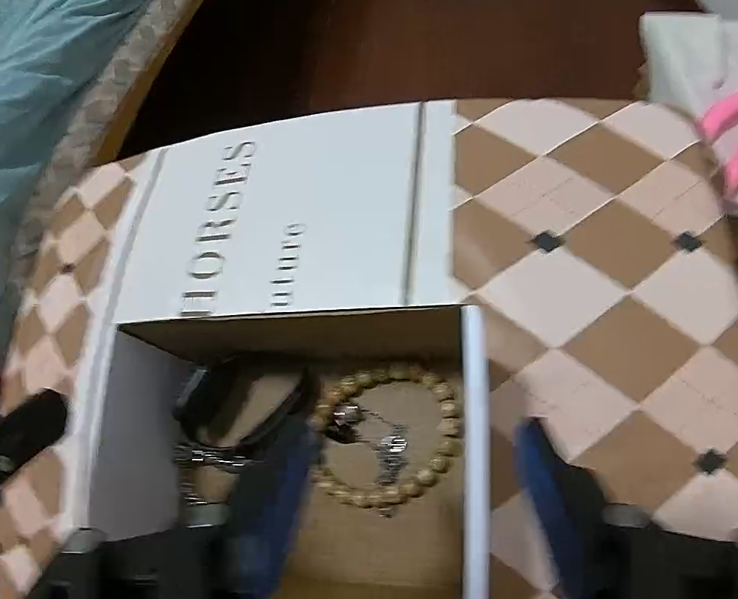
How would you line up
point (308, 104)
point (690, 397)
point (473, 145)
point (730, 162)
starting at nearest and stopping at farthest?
point (690, 397) < point (473, 145) < point (730, 162) < point (308, 104)

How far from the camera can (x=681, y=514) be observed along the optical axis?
6.35 inches

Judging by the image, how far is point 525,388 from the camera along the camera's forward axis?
8.23 inches

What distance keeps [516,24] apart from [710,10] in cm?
50.8

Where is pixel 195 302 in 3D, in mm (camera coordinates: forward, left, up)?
(284, 114, -2)

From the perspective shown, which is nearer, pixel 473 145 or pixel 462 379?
pixel 462 379

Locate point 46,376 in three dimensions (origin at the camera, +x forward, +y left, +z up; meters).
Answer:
(0.307, 0.270, -0.061)

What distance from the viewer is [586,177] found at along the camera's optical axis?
241 millimetres

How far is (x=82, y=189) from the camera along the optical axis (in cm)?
38.4

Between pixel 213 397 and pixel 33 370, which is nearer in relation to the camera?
pixel 213 397

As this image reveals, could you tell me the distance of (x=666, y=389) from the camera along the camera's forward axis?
187 millimetres

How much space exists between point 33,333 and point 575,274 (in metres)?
0.430

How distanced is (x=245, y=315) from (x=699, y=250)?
23.7 cm

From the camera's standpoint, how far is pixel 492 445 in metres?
0.204

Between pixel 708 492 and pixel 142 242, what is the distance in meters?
0.398

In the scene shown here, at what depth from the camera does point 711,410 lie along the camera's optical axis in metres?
0.174

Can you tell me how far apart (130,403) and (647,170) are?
1.048ft

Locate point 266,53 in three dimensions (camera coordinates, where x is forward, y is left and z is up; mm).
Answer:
(1136, 303, 691)

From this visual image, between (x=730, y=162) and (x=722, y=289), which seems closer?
(x=722, y=289)

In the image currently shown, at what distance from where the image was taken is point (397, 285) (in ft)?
0.816

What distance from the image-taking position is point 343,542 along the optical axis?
0.203 m

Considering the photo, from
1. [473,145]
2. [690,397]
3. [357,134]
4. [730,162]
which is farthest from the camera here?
[730,162]

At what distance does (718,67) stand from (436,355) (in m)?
0.741
